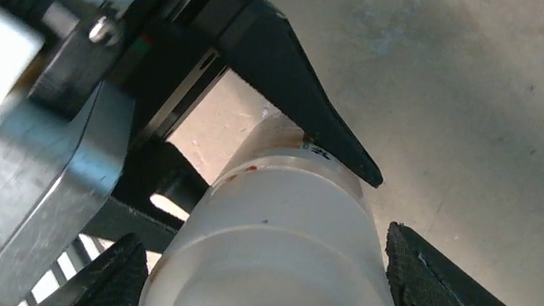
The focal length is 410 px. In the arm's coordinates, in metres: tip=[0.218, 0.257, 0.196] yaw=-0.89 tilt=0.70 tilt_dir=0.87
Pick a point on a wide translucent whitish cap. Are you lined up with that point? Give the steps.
Wide translucent whitish cap: pixel (272, 281)
Going straight down, the gripper lands at: (267, 251)
Error right in the image ≈ 0.005 m
Error up in the image ≈ -0.002 m
Image right, in the arm's axes = (cos(yaw), sin(yaw)) = (cos(-0.89), sin(-0.89)) = (0.629, -0.777)
Image up, in the arm's axes = (-sin(yaw), cos(yaw)) = (0.777, 0.629)
Move = error right × image right + error up × image up = 0.005 × (0.629, -0.777) + (-0.002) × (0.777, 0.629) = (0.002, -0.005) m
New position = tip + move = (0.218, 0.257) + (0.002, -0.005) = (0.220, 0.252) m
Distance to move = √(0.002² + (-0.005)²) = 0.005 m
Lined up (within 0.02 m)? 0.005 < 0.02, so yes
